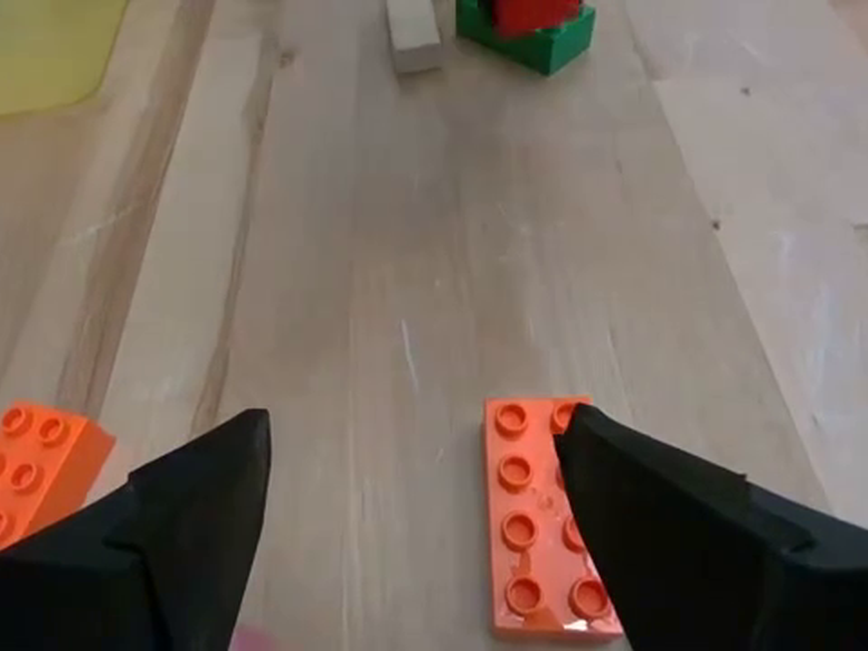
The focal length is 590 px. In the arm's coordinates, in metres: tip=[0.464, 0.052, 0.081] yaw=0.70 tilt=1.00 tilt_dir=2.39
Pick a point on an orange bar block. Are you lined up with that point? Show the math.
Orange bar block: at (543, 516)
Spot straight below the gripper: (447, 550)
Offset right in the picture ≈ 0.027 m
Offset up in the picture ≈ 0.002 m
Picture right, in the arm's axes = (cos(yaw), sin(yaw)) = (cos(0.70), sin(0.70)) = (0.765, 0.644)
Picture up, in the arm's axes = (-sin(yaw), cos(yaw)) = (-0.644, 0.765)
Move = offset right × picture right + offset up × picture up = 0.027 × (0.765, 0.644) + 0.002 × (-0.644, 0.765) = (0.019, 0.019) m
Goal = tip + move = (0.464, 0.052) + (0.019, 0.019) = (0.483, 0.071) m
Length of the move = √(0.019² + 0.019²) = 0.027 m
Lined up (within 0.02 m)? 0.027 ≥ 0.02, so no
